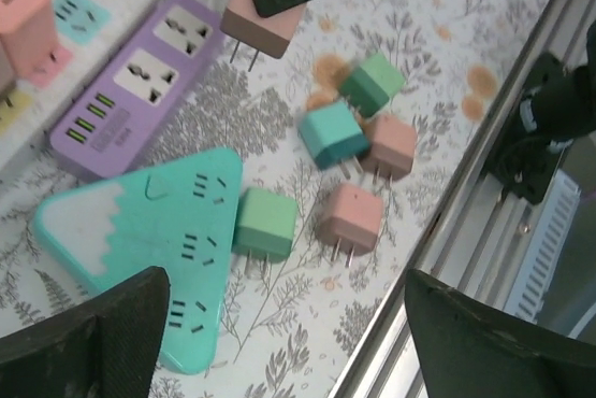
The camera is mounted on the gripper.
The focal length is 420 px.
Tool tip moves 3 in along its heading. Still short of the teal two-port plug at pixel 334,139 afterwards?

Yes

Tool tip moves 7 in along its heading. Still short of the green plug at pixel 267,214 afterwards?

No

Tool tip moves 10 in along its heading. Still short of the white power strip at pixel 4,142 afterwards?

No

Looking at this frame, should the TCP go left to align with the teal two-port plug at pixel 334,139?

No

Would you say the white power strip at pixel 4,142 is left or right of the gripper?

Left, I think.

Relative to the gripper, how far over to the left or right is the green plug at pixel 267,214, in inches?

Something like 0.5 in left.

